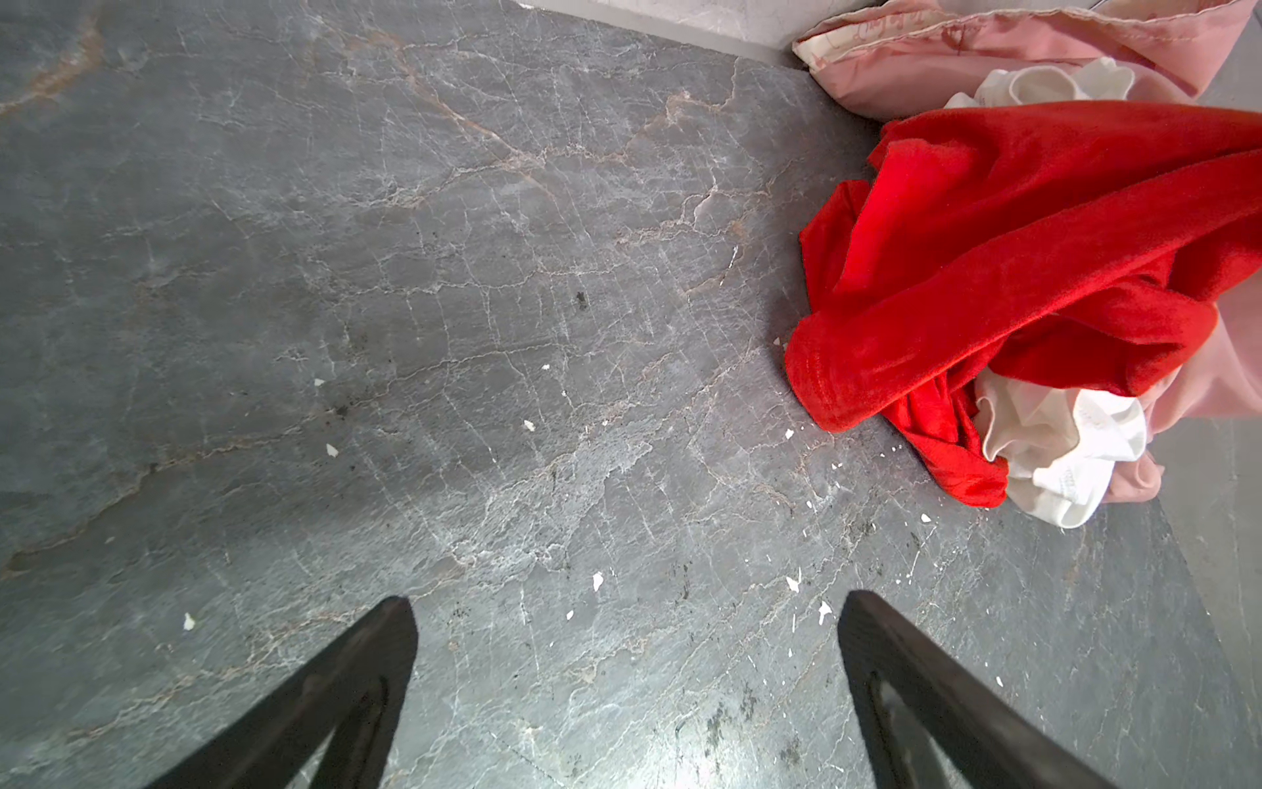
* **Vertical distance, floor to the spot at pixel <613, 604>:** 0.0 cm.
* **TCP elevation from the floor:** 9.6 cm.
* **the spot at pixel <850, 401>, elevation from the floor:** 3.2 cm.
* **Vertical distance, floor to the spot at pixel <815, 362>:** 2.3 cm.
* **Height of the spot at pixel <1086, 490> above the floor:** 5.3 cm.
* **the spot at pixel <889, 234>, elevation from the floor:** 6.1 cm.
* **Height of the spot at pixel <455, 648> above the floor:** 0.0 cm.
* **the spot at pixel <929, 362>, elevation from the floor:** 7.2 cm.
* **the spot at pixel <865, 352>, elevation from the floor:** 4.7 cm.
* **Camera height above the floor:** 19.1 cm.
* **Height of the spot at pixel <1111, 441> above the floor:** 8.2 cm.
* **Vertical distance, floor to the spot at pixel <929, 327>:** 7.6 cm.
